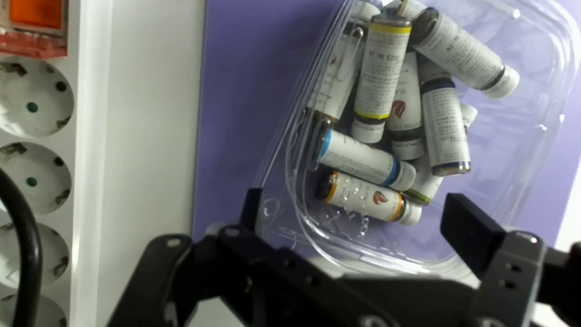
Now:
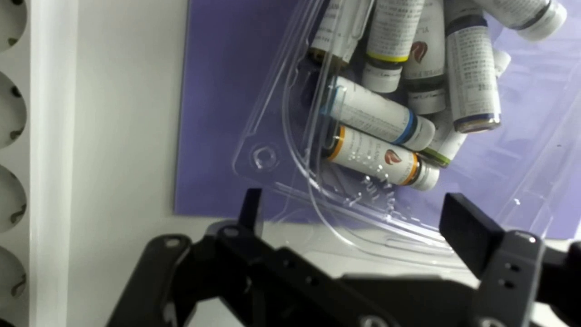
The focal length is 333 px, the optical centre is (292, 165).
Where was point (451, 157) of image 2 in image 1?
[431, 196]
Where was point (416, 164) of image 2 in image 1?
[401, 203]
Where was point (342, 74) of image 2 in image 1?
[333, 127]
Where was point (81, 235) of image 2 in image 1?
[104, 276]
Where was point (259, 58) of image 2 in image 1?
[262, 116]
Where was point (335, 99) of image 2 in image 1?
[328, 149]
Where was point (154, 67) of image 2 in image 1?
[171, 128]
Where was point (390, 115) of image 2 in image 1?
[376, 162]
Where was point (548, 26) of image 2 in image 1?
[504, 88]
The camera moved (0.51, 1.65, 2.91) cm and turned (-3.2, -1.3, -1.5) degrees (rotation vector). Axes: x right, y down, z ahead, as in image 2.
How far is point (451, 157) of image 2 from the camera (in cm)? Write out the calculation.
Match in image 1: (431, 196)
Lens distortion: small
With the camera's turn undone = (431, 196) rotated by (3.2, 1.3, 1.5) degrees = (439, 181)
Parallax in y = 181 − 157 = 24 px
Pixels from centre = 181 − 165 = 16 px
Depth = (focal length × move down − pixels from centre × move ahead) / parallax = (333 × 1.65 − 16 × 2.91) / 24 = (549.45 − 46.56) / 24 = 502.89 / 24 = 21.0 cm
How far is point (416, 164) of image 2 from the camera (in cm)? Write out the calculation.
Match in image 1: (401, 203)
Lens distortion: small
With the camera's turn undone = (401, 203) rotated by (3.2, 1.3, 1.5) degrees = (408, 187)
Parallax in y = 187 − 164 = 23 px
Pixels from centre = 187 − 165 = 22 px
Depth = (focal length × move down − pixels from centre × move ahead) / parallax = (333 × 1.65 − 22 × 2.91) / 23 = (549.45 − 64.02) / 23 = 485.43 / 23 = 21.1 cm
